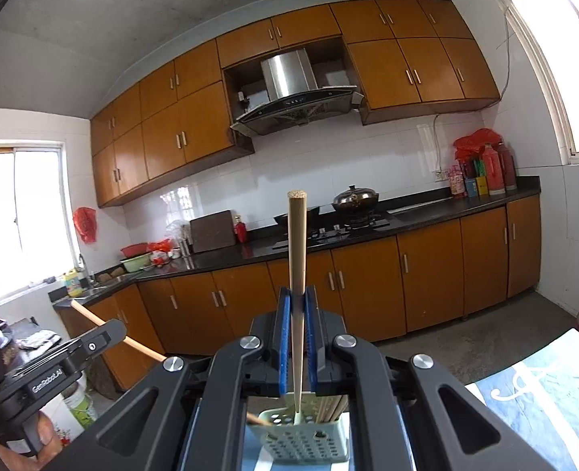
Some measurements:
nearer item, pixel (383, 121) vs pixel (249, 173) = pixel (383, 121)
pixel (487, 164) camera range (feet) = 4.2
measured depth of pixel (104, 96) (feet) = 5.8
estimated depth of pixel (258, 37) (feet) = 4.6
